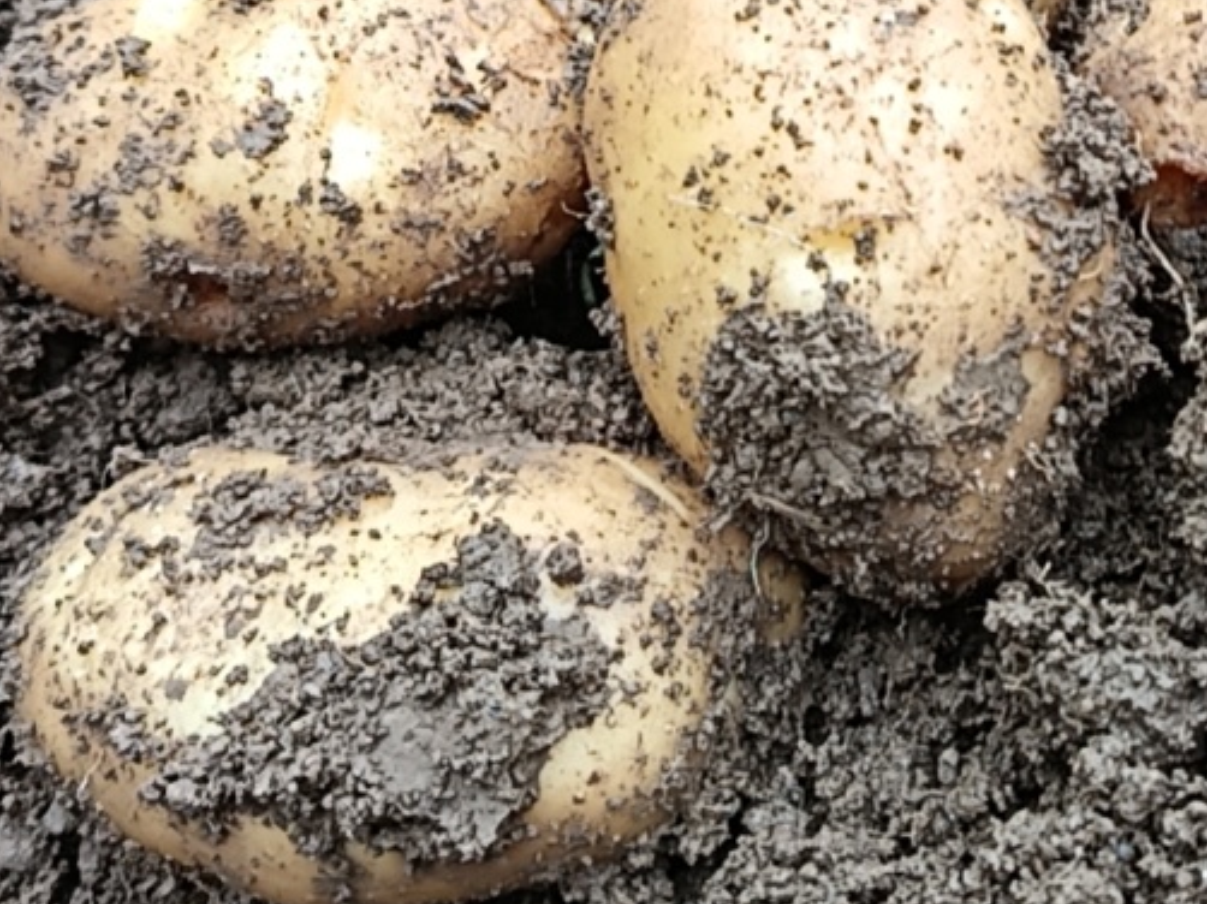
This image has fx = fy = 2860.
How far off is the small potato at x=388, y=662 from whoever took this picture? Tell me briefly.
325mm or so.
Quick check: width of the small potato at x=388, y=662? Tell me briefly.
Something like 50mm.
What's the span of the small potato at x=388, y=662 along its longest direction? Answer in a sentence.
It comes to about 90mm.
